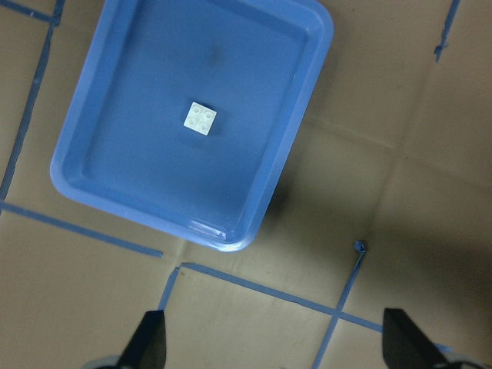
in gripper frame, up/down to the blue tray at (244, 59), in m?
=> 0.184 m up
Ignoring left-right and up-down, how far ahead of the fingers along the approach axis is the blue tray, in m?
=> 0.304 m
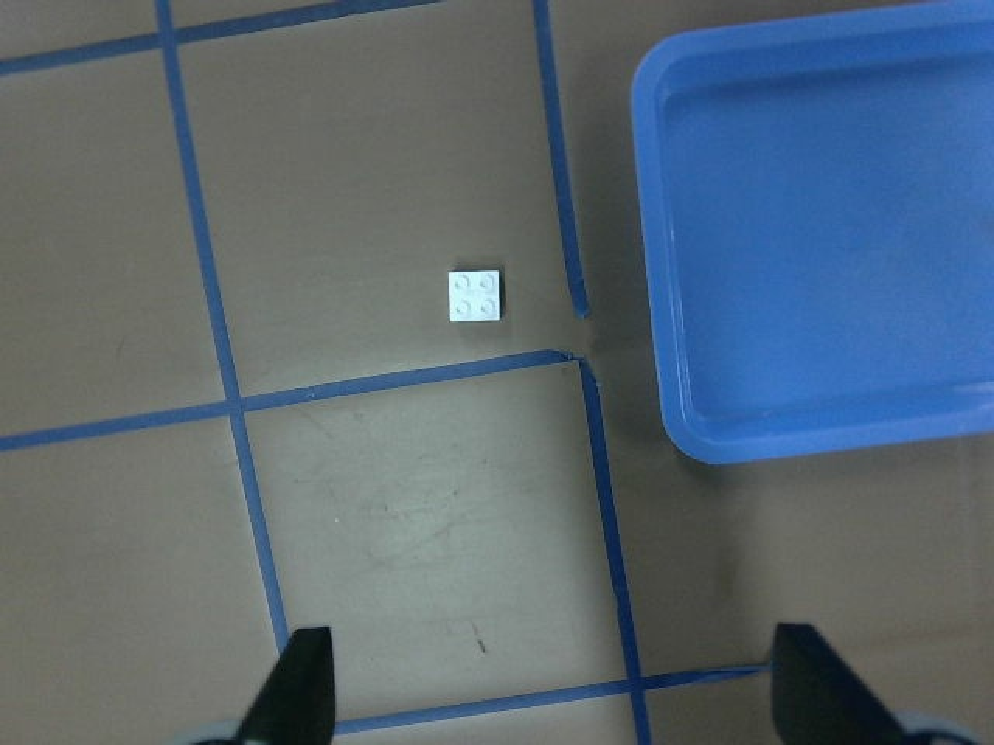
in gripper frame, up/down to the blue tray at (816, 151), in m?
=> 0.168 m up
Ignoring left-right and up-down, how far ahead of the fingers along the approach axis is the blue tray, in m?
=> 0.313 m
